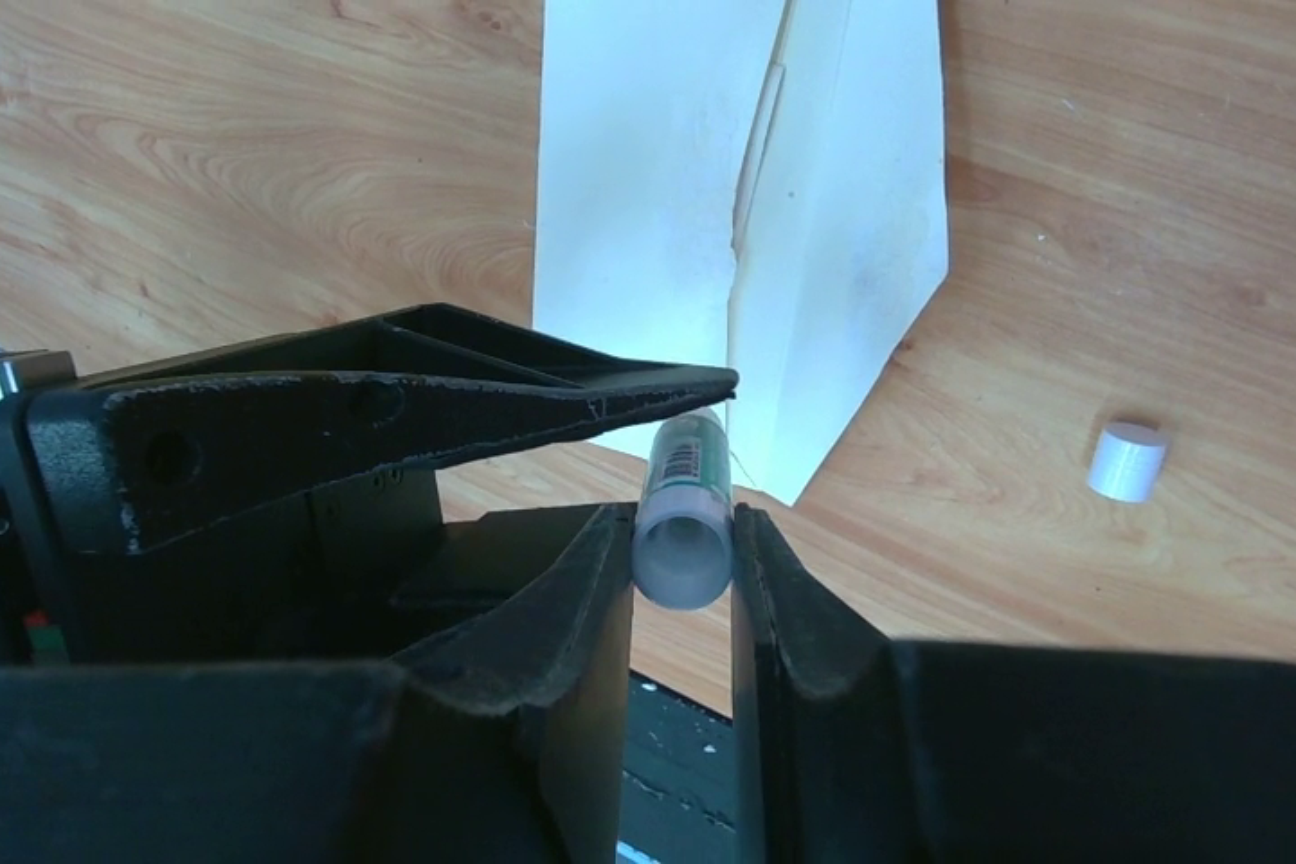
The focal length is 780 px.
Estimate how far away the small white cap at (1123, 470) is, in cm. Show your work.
True size ≈ 2.6 cm
Endpoints: (1114, 499), (1138, 426)
Apparent size = √((1138 − 1114)² + (499 − 426)²) = 77 px
Distance = focal length × true size ÷ apparent size = 780 × 2.6 ÷ 77 = 26.3 cm
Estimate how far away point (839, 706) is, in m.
0.043
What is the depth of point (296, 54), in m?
0.328
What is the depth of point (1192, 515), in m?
0.267
